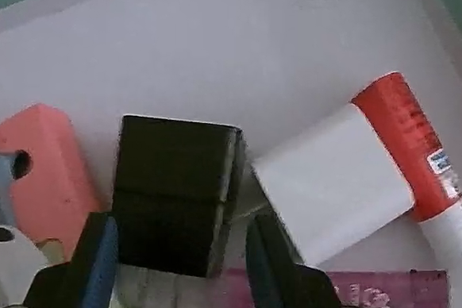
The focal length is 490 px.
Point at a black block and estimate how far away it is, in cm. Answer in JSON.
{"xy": [178, 175], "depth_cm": 15.9}
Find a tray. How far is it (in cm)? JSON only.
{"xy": [248, 13], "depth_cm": 20.8}
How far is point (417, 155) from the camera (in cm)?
15.0
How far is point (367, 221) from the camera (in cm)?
14.5
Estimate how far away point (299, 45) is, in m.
0.198
